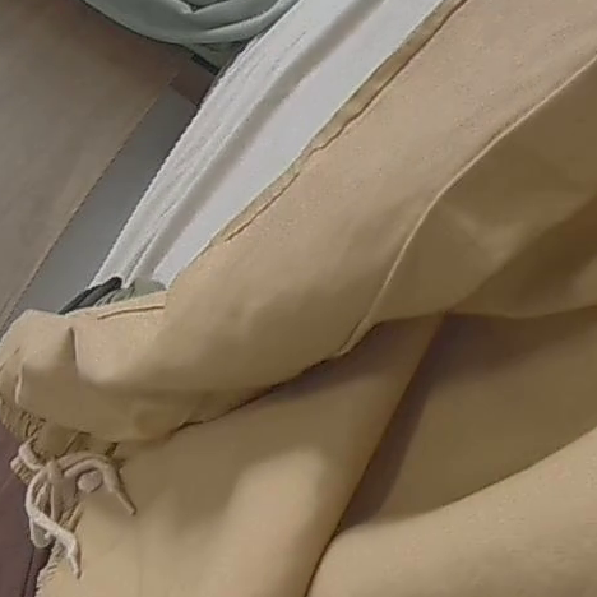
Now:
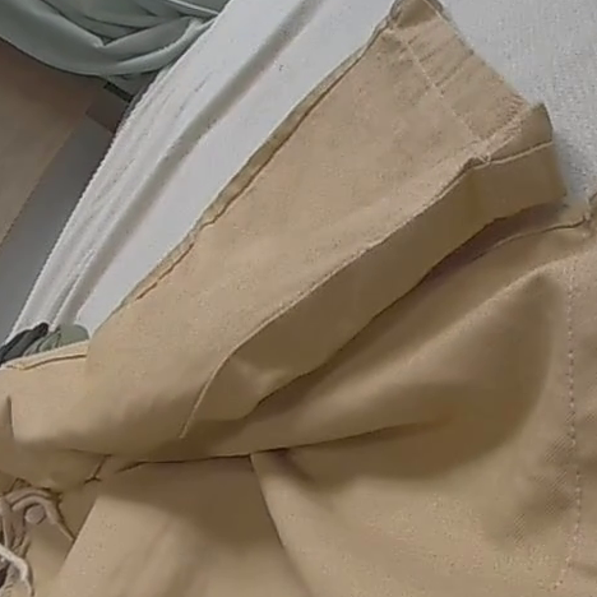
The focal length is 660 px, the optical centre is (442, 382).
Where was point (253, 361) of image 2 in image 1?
[476, 209]
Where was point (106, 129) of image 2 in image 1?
[192, 97]
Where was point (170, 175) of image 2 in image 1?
[267, 119]
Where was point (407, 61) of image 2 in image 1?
out of view
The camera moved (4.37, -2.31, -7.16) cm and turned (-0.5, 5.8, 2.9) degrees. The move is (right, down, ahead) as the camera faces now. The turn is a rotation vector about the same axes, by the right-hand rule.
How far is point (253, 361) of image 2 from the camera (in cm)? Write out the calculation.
Same point in image 1: (476, 209)
Lens distortion: small
Corrected for the turn = (476, 209) rotated by (0.5, -5.8, -2.9) degrees = (400, 203)
Shift in y = 203 - 361 = -158 px
Pixels from centre = 203 - 382 = -179 px
Depth = (focal length * move down - pixels from centre * move ahead) / shift = (660 * (-2.31) - (-179) * (-7.16)) / (-158) = (-1524.6 - 1281.64) / (-158) = -2806.24 / (-158) = 17.8 cm
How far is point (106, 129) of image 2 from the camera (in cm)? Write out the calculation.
Same point in image 1: (192, 97)
Lens distortion: too large to triangulate
Depth by eye ≈ 123.8 cm
